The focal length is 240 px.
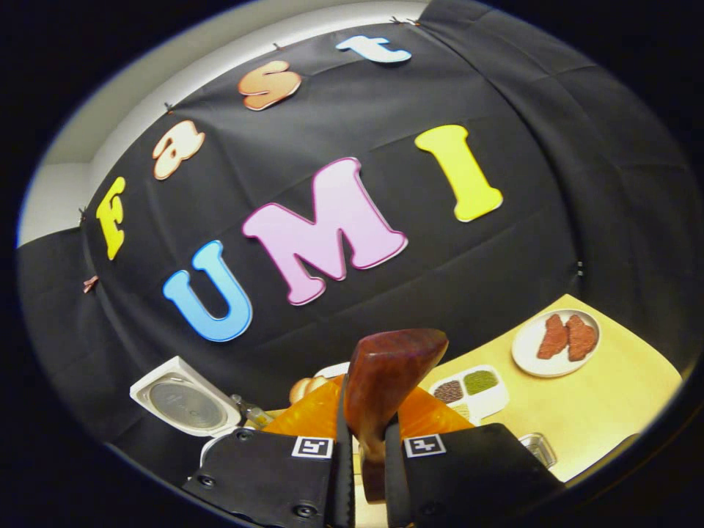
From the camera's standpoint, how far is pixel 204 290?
2.054ft

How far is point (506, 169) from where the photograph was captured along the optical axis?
52.9 centimetres

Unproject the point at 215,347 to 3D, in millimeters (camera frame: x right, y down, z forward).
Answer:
(-465, 312, 652)

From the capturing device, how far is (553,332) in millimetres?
341

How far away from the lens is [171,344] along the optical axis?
0.615 metres

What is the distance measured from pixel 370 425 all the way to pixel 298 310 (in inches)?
23.01

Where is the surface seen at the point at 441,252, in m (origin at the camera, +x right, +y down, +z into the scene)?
(0.232, -0.034, 0.579)

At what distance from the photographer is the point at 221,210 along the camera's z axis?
1.971 ft

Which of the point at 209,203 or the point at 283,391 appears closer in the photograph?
the point at 209,203

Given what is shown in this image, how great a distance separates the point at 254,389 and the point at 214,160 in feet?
2.867

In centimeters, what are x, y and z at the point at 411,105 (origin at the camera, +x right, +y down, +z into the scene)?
(16.3, -52.5, 52.5)

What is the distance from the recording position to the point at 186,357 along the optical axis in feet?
2.056

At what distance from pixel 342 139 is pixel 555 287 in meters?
0.846

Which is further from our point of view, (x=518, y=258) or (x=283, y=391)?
(x=283, y=391)

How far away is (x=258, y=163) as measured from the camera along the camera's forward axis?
578 millimetres

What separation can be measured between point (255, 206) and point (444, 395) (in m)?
0.706

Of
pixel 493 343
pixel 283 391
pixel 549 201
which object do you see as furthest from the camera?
pixel 283 391

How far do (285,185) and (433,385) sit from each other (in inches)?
26.64

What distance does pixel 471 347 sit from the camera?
0.609 m

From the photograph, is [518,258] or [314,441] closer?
[314,441]

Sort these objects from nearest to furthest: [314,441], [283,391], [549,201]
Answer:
[314,441] → [549,201] → [283,391]

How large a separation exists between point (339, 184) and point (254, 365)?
0.675 metres

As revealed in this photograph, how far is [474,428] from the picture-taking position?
0.058 metres
